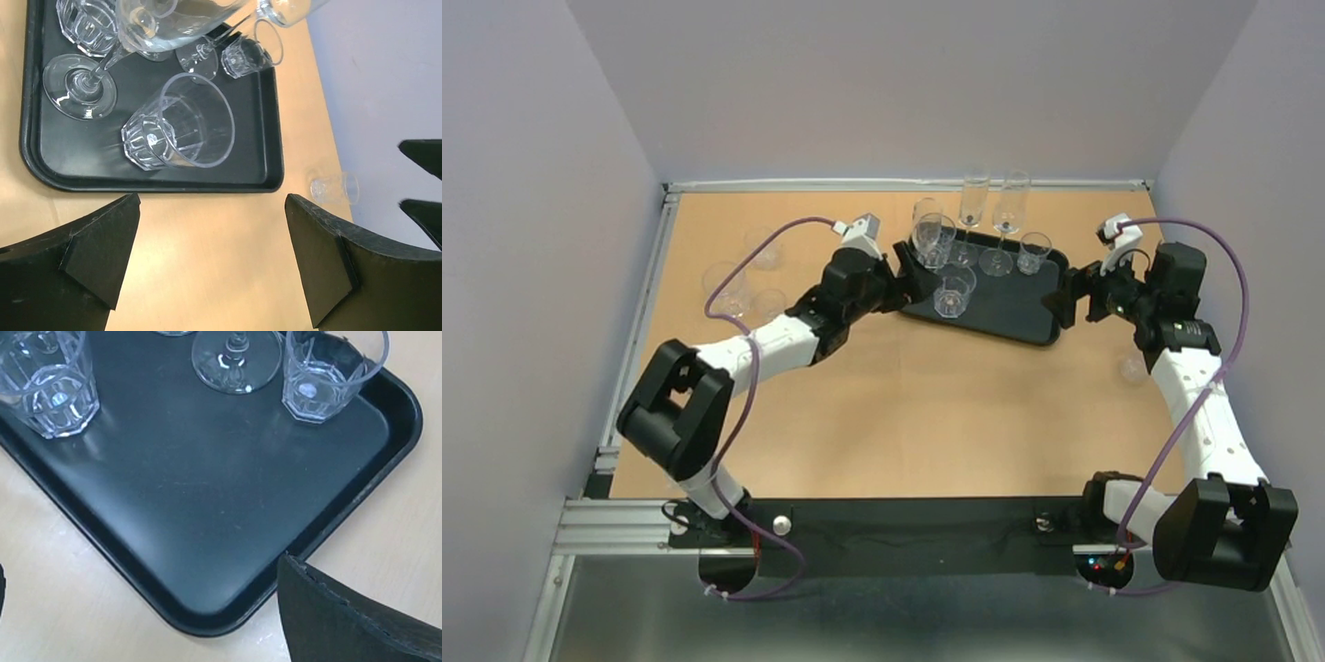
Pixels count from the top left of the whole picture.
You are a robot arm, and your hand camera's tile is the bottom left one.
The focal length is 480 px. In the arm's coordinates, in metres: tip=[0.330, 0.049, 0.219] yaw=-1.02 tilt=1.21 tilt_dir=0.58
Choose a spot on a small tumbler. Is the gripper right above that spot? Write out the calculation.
Small tumbler: at (331, 360)
Spot straight below the gripper: (170, 623)
Offset right in the image ≈ 0.123 m
Offset up in the image ≈ 0.185 m
Image right, in the arm's axes = (cos(yaw), sin(yaw)) = (cos(-1.02), sin(-1.02)) = (0.523, -0.852)
Image up, in the arm's axes = (-sin(yaw), cos(yaw)) = (0.852, 0.523)
Move = offset right × image right + offset up × image up = 0.123 × (0.523, -0.852) + 0.185 × (0.852, 0.523) = (0.222, -0.008) m
Goal = tip + move = (0.330, 0.049) + (0.222, -0.008) = (0.552, 0.041) m
Distance to move = √(0.222² + (-0.008)²) = 0.222 m
Lined up (within 0.02 m)? 0.222 ≥ 0.02, so no
